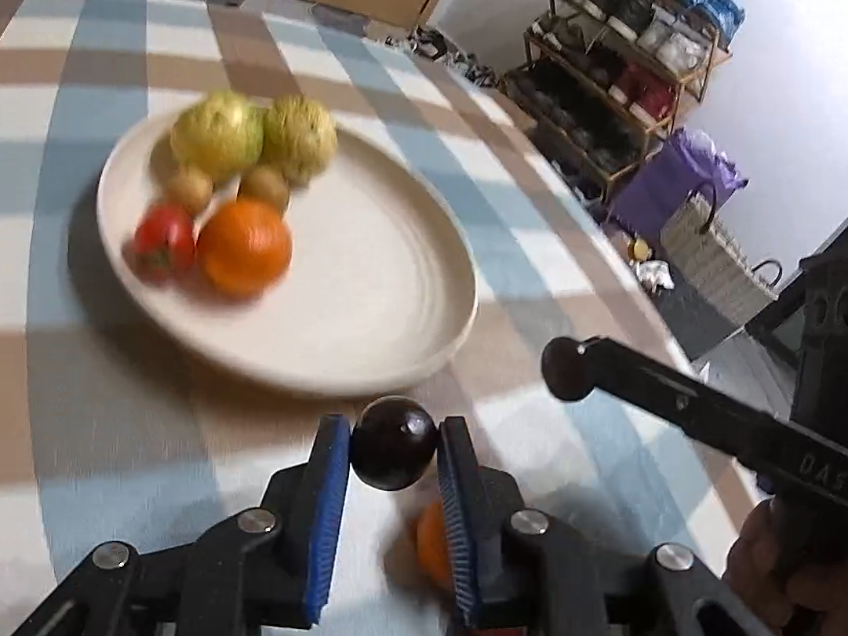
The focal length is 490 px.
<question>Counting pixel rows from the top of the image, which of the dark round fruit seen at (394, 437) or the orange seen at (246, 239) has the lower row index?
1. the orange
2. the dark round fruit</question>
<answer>1</answer>
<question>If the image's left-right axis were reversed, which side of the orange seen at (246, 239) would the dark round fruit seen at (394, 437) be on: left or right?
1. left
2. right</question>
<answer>1</answer>
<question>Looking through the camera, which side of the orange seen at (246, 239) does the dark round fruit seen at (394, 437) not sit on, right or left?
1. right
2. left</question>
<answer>2</answer>
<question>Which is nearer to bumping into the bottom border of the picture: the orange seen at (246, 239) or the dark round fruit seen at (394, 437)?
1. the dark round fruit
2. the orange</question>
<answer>1</answer>
